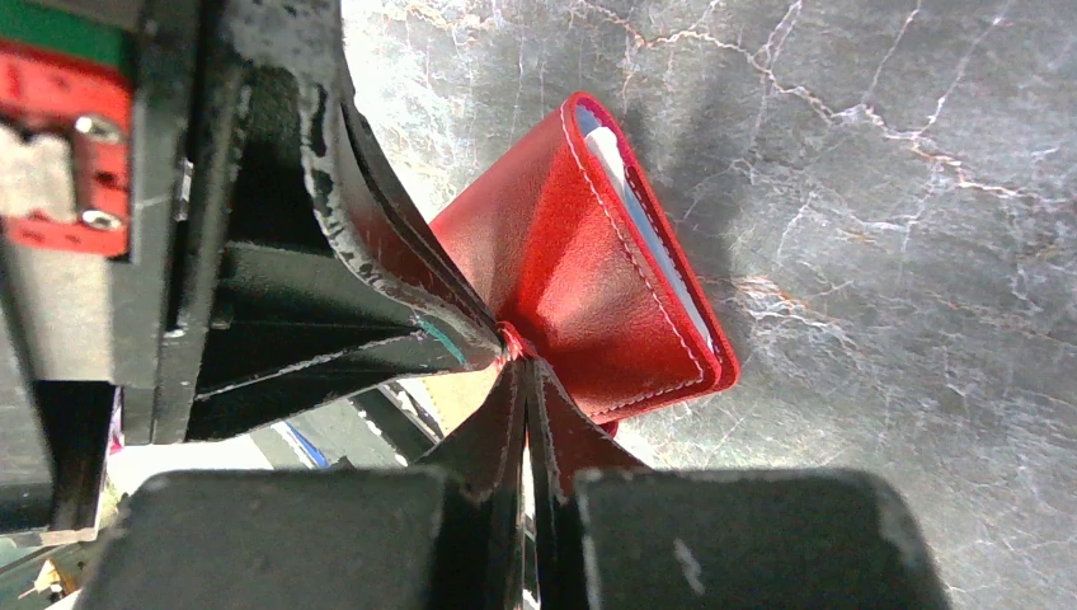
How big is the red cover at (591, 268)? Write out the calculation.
Actual span ≈ 7.4 cm
Endpoints: (506, 154), (689, 397)
Span in the image = sqrt((689 - 506)^2 + (397 - 154)^2) = 304 px
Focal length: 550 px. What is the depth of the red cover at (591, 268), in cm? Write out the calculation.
Depth = focal length * actual span / span in the image = 550 * 7.4 / 304 = 13.4 cm
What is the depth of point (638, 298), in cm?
12.4
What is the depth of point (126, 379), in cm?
6.8
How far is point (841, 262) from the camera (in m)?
0.111
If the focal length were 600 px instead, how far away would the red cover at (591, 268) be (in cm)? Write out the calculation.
Depth = focal length * actual span / span in the image = 600 * 7.4 / 304 = 14.6 cm
